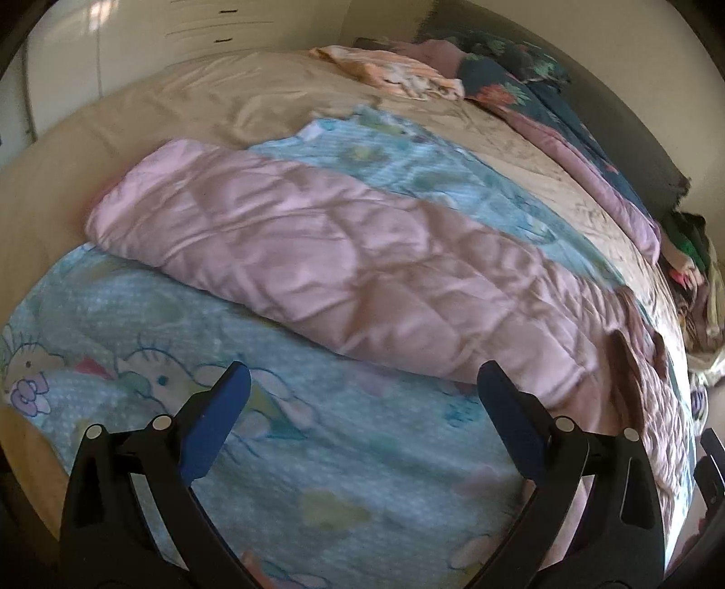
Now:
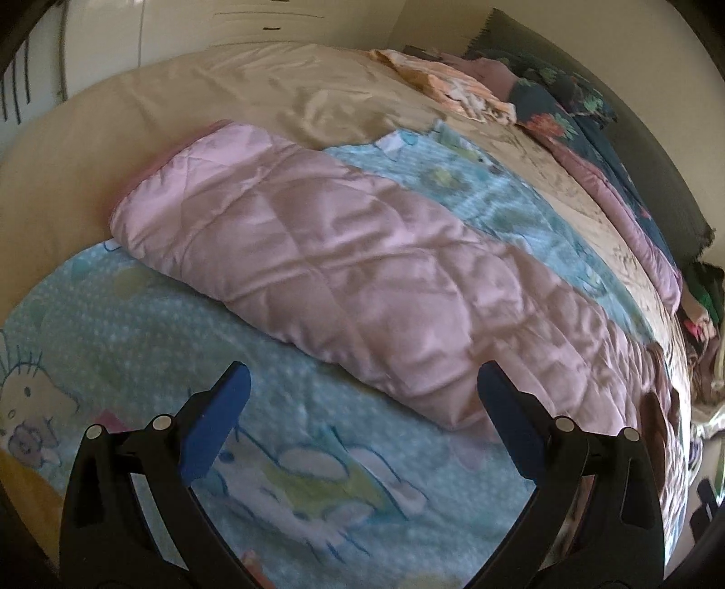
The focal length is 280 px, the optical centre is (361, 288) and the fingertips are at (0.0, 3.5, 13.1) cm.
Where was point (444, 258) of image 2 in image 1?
[335, 214]
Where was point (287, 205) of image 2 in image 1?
[205, 194]
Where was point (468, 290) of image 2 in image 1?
[357, 236]
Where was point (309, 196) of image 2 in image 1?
[221, 184]
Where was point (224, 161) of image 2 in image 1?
[163, 171]
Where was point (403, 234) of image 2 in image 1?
[296, 199]
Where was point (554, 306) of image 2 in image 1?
[467, 247]
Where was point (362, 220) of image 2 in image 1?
[260, 194]
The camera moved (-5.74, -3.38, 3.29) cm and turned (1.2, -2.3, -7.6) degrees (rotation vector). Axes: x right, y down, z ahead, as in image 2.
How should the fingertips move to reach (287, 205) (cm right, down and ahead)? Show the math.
In image 1: (205, 194)
Lens distortion: too large to triangulate
Depth by eye ≈ 14.3 cm
Right of the camera ≈ -4.1 cm
Down from the camera ≈ -4.5 cm
Offset = (right, down, depth) - fingertips = (-4.1, -4.5, 14.3) - (0.0, 3.5, 13.1) = (-4.1, -8.0, 1.2) cm
Between the fingers? no
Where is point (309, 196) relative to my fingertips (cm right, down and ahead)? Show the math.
In image 1: (221, 184)
Lens distortion: too large to triangulate
Depth by eye ≈ 15.2 cm
Right of the camera ≈ -3.0 cm
Down from the camera ≈ -5.3 cm
Offset = (right, down, depth) - fingertips = (-3.0, -5.3, 15.2) - (0.0, 3.5, 13.1) = (-3.0, -8.8, 2.1) cm
Between the fingers? no
